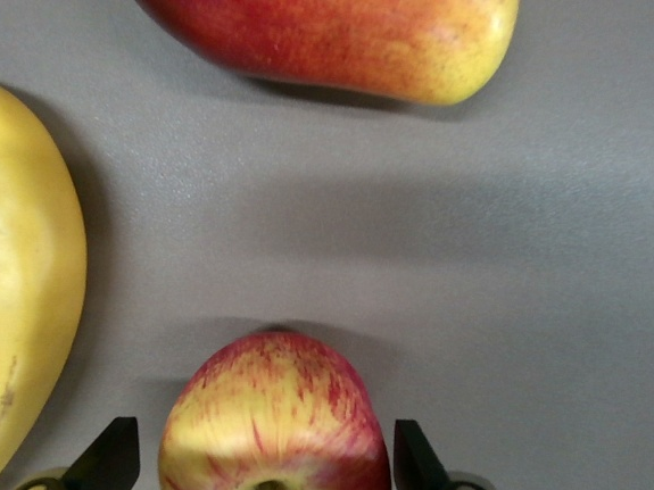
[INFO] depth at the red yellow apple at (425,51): 0.113 metres
